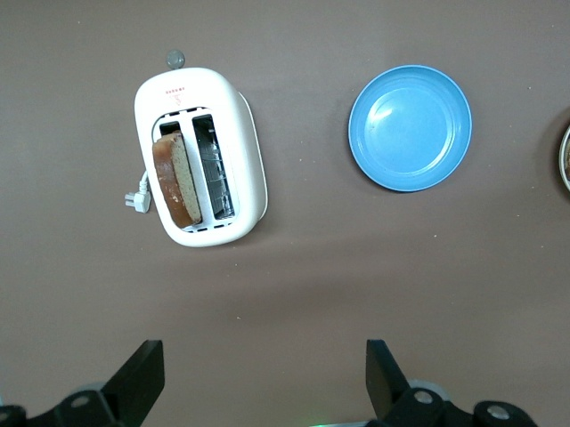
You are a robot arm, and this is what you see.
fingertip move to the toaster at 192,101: Left 10.4cm, then up 17.8cm, then forward 26.5cm
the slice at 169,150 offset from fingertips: Left 11.4cm, then up 11.4cm, then forward 20.9cm
